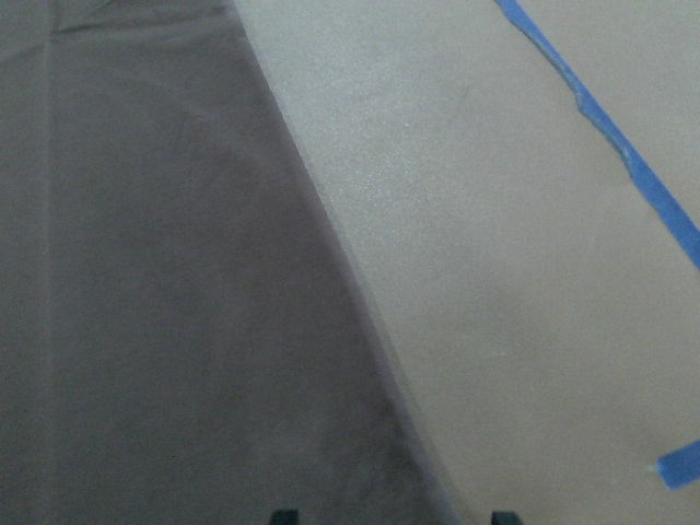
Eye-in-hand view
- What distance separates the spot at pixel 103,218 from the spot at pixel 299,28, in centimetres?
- About 14.2 centimetres, straight-line.
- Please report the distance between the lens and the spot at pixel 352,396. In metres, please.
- Somewhere near 0.189 metres.
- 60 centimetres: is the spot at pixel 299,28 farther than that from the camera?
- No
